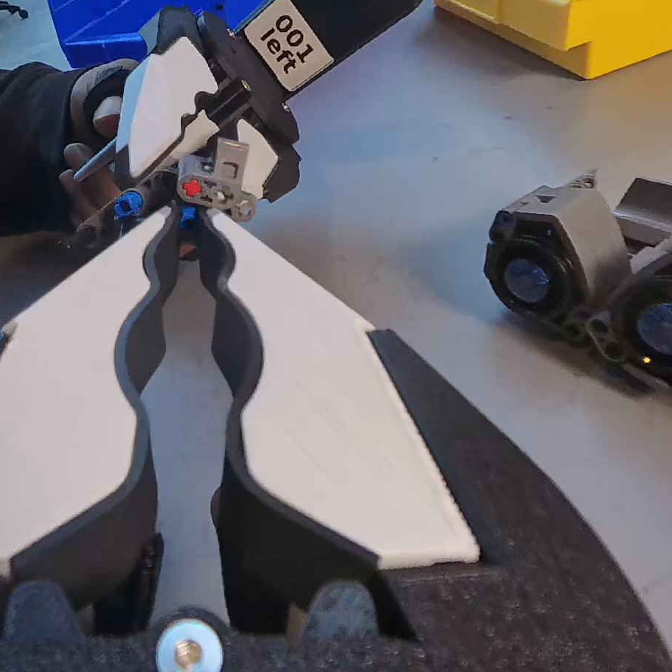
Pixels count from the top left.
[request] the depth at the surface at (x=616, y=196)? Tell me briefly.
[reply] 29.0 cm or so.
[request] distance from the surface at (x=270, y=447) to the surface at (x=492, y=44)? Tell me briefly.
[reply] ~41.2 cm
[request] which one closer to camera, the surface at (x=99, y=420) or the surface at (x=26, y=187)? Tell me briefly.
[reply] Going with the surface at (x=99, y=420).
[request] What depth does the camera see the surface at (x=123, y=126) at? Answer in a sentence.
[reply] The camera is 16.8 cm from the surface at (x=123, y=126).
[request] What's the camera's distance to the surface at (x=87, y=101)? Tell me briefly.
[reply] 26.1 cm from the camera.
